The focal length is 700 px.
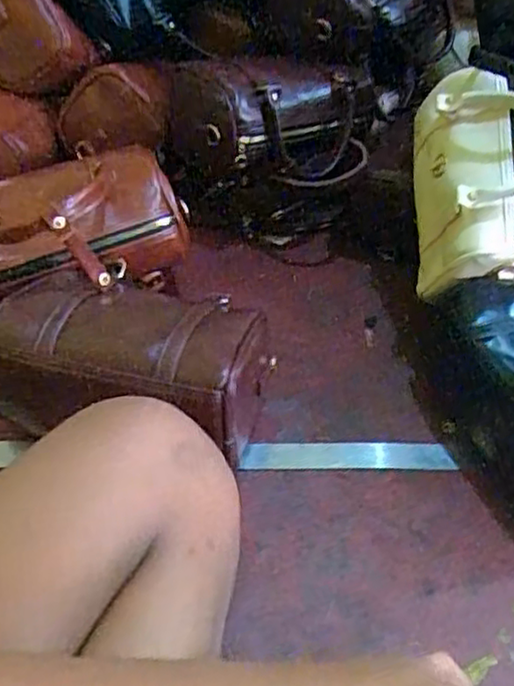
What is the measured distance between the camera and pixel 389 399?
71.2 centimetres

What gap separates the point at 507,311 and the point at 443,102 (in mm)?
220

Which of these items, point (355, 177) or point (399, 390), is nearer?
point (399, 390)

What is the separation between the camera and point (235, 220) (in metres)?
0.898

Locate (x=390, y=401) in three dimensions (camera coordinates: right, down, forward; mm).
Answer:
(138, 61, 711)

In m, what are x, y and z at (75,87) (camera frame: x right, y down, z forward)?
(-0.232, -0.331, 0.920)

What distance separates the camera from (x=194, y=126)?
0.876 m

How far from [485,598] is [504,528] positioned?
68 mm

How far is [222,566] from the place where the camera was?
40.3 cm

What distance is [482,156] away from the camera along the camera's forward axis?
651 millimetres

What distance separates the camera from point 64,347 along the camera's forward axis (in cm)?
57.7

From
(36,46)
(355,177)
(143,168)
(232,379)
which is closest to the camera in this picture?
(232,379)

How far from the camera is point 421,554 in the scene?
56.9cm

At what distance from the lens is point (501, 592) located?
54.3 cm

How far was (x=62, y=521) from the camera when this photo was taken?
1.267 feet

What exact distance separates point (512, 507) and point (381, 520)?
114 mm

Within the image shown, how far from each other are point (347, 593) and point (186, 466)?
0.209 meters

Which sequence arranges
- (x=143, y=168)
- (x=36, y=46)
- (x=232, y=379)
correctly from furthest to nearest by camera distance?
(x=36, y=46), (x=143, y=168), (x=232, y=379)

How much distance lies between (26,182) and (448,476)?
0.515 meters

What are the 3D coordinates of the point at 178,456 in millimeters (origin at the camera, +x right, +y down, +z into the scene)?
(-45, 66, 416)

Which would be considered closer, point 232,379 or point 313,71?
point 232,379

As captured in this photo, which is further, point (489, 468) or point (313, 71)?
point (313, 71)

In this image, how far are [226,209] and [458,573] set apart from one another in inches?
20.79
